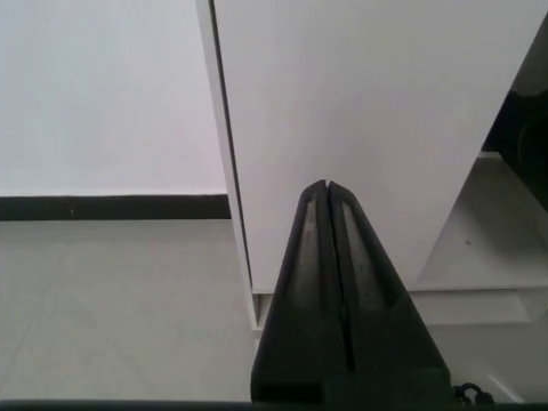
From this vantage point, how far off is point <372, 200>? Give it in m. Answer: It's 0.362 meters away.
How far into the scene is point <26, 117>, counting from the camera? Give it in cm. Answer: Around 58.8 centimeters.
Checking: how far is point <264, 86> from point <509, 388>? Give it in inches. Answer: Approximately 23.1 inches.
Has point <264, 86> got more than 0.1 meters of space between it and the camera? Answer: Yes
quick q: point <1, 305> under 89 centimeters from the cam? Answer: Yes
